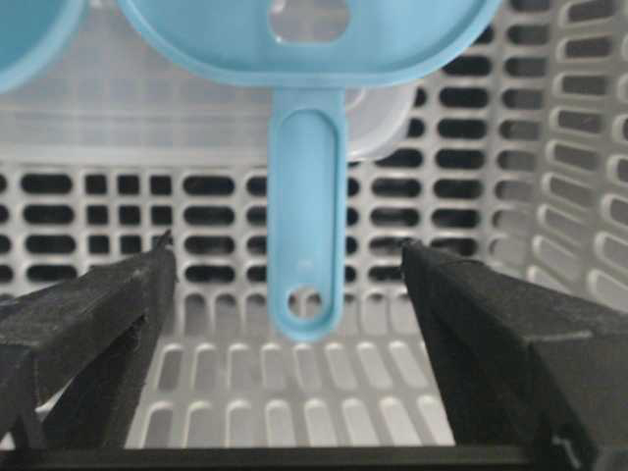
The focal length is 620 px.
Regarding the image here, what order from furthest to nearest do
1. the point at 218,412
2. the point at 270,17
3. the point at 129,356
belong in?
the point at 218,412, the point at 270,17, the point at 129,356

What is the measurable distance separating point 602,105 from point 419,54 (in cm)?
8.9

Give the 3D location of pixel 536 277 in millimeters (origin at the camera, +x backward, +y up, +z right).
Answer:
(-276, -20, 104)

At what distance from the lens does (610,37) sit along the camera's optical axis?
0.233 meters

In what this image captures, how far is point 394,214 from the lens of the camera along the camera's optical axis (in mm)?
297

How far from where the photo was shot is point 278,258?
0.673 ft

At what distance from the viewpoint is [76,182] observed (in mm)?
280

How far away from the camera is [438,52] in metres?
0.189

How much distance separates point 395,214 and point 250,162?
0.109 meters

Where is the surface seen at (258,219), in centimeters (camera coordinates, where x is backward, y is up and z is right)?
(-29.2, 0.6, -2.1)

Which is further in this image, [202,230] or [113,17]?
[202,230]

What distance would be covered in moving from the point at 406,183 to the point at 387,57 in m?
0.108

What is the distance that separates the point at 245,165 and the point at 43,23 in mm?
73

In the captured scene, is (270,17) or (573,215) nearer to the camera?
(270,17)

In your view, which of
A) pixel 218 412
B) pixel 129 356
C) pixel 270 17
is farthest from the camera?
pixel 218 412

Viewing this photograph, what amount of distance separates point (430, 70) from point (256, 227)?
125mm

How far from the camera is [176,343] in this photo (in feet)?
0.920

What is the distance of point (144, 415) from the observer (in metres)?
0.244

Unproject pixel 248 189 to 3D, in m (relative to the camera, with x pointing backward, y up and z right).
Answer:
(-0.290, 0.019, -0.025)

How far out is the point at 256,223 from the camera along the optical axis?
29.2 centimetres

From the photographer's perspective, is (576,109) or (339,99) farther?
(576,109)

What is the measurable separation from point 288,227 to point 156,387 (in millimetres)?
102

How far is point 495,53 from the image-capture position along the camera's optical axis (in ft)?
0.909
